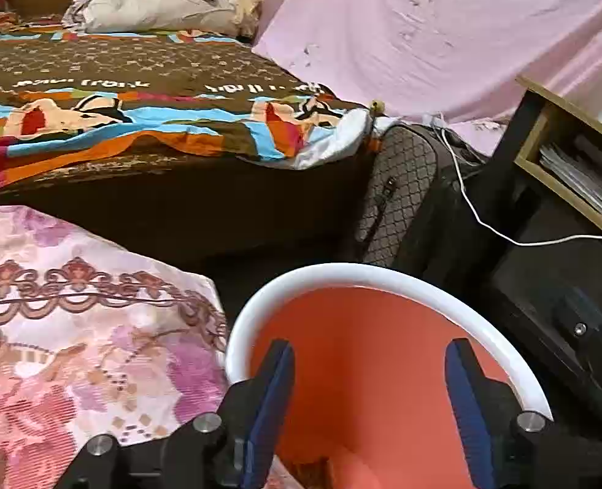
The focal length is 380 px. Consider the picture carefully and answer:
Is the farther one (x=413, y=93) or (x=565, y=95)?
(x=413, y=93)

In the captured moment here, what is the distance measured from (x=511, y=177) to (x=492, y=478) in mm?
650

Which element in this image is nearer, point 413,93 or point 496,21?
point 496,21

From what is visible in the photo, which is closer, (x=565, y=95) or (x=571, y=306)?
(x=571, y=306)

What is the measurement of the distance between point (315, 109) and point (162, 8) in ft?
3.94

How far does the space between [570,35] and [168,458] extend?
3.527 feet

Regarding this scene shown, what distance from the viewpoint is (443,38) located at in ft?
3.23

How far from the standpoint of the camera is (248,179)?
66.6 cm

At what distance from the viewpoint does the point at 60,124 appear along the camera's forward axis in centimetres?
59.2

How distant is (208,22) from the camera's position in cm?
165.0

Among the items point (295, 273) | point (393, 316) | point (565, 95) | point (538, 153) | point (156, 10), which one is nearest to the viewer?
point (295, 273)

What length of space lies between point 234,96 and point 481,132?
649mm

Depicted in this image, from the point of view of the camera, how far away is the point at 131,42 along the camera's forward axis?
1262 millimetres

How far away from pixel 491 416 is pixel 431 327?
0.30m

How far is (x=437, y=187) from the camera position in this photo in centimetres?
71.3

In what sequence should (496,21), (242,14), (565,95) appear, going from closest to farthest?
1. (565,95)
2. (496,21)
3. (242,14)

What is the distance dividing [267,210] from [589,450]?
2.313ft

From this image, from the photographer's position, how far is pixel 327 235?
89.7 cm

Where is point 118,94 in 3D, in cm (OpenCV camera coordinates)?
(-44.7, -35.2, 77.2)

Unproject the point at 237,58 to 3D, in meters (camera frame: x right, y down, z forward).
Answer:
(-0.269, -0.710, 1.319)

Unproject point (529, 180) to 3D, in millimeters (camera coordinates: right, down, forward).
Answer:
(392, -116, 564)

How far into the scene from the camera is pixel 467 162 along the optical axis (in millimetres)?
730

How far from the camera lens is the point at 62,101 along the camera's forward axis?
2.213 ft
